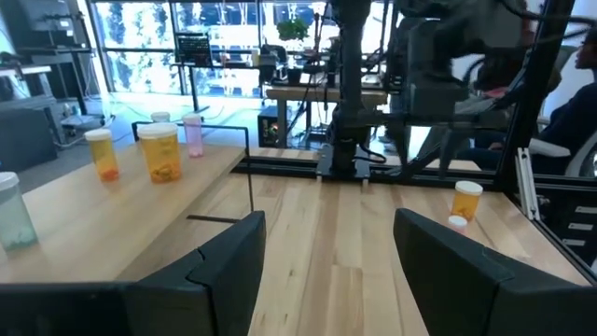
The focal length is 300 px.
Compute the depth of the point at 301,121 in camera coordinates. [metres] 3.070 metres
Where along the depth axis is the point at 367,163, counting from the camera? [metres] 0.768 metres
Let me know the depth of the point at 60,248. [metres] 0.259 metres
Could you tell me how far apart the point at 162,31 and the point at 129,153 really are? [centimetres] 426.8 centimetres
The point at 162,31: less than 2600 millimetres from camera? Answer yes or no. no
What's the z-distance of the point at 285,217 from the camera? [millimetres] 581 millimetres
